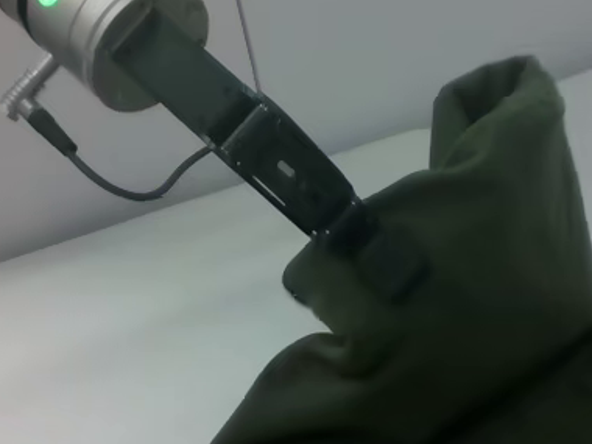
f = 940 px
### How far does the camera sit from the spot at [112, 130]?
About 85.0 centimeters

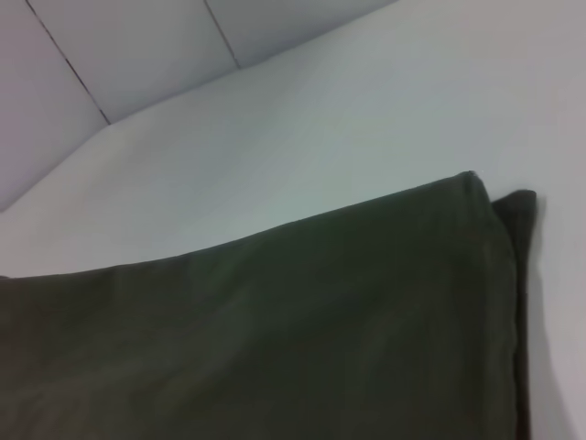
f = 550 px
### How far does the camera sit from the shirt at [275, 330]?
About 34.1 centimeters

